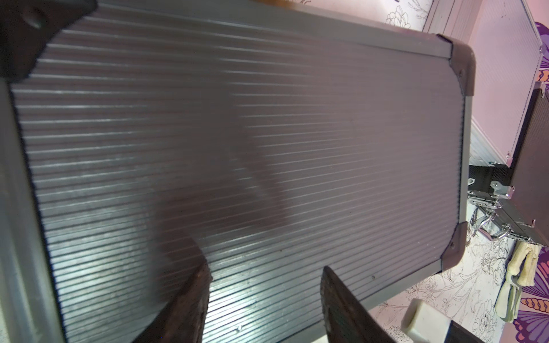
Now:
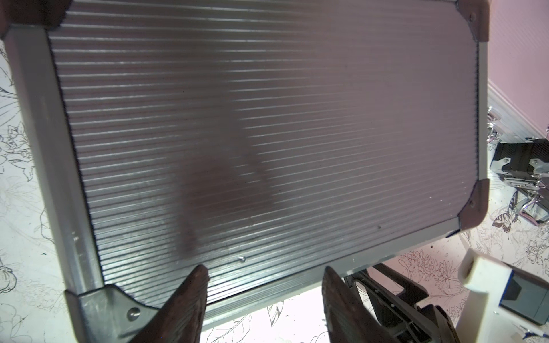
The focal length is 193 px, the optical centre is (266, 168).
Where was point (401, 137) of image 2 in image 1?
[394, 159]
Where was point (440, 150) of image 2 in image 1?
[427, 173]
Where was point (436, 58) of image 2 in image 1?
[429, 82]
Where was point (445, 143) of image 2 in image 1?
[432, 166]
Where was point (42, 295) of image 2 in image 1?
out of view
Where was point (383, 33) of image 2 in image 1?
[383, 51]
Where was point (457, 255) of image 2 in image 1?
hidden
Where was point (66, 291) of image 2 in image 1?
out of view
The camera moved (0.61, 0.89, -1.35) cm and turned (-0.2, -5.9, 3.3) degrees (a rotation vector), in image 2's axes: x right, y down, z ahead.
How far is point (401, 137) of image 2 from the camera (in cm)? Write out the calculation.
Same point in image 1: (394, 159)
Lens distortion: small
Corrected for the turn = (394, 159) rotated by (0.2, 5.9, -3.3) degrees = (424, 149)
Disparity in x = 424 - 401 = 23 px
Pixels from centre = 424 - 266 = 158 px
Depth = (focal length × move right - pixels from centre × move ahead) / disparity = (193 × 0.61 - 158 × (-1.35)) / 23 = (117.73 - (-213.3)) / 23 = 331.03 / 23 = 14.4 cm
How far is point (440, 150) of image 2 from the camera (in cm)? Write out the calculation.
Same point in image 1: (427, 173)
Lens distortion: small
Corrected for the turn = (427, 173) rotated by (0.2, 5.9, -3.3) degrees = (464, 162)
Disparity in x = 464 - 440 = 24 px
Pixels from centre = 464 - 266 = 198 px
Depth = (focal length × move right - pixels from centre × move ahead) / disparity = (193 × 0.61 - 198 × (-1.35)) / 24 = (117.73 - (-267.3)) / 24 = 385.03 / 24 = 16.0 cm
